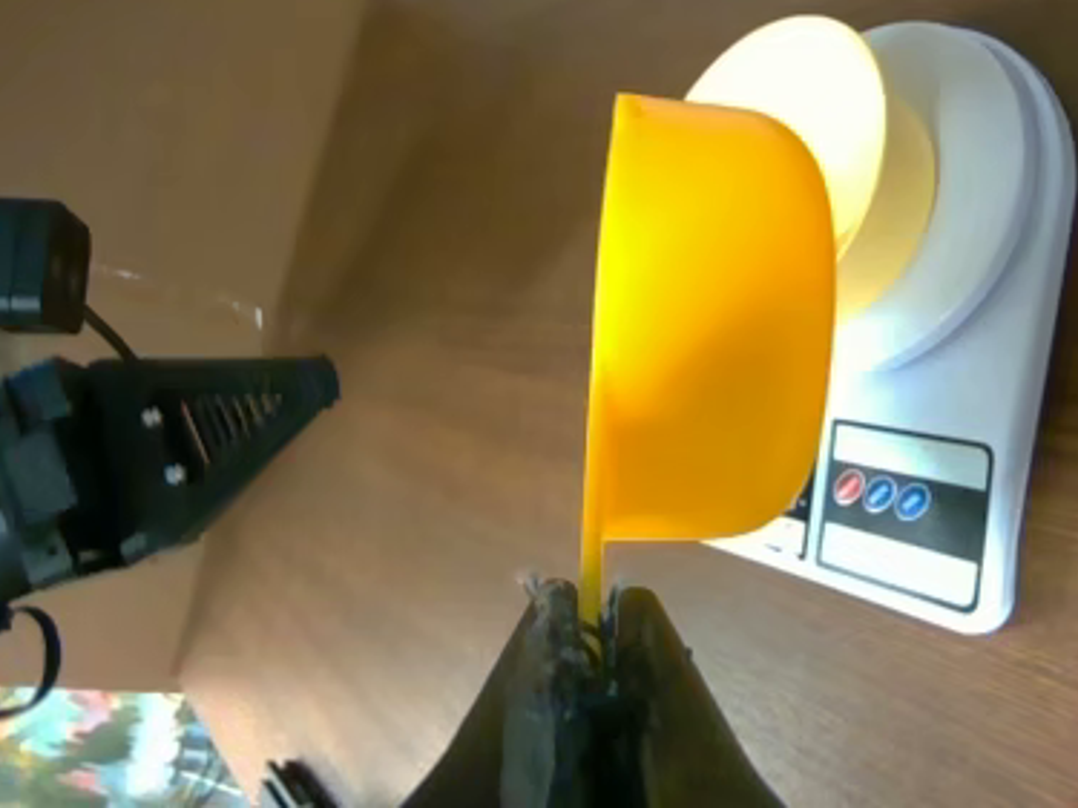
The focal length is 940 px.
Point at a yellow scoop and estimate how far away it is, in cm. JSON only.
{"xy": [717, 234], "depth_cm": 10.3}
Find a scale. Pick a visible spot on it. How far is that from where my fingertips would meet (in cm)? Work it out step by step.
Where the fingertips would meet: pixel (608, 631), depth ≈ 9.5 cm
Scale: pixel (895, 533), depth ≈ 33.0 cm
Forward = object depth − fingertip depth = 33.0 − 9.5 = 23.5 cm
Right of the fingertips ≈ 10.1 cm
Down from the fingertips ≈ 5.2 cm
Distance = √(forward² + right² + down²) = √(23.5² + 10.1² + 5.2²) = 26.1 cm
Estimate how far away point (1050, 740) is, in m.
0.287
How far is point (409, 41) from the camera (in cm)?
93.1
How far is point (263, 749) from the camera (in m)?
0.739
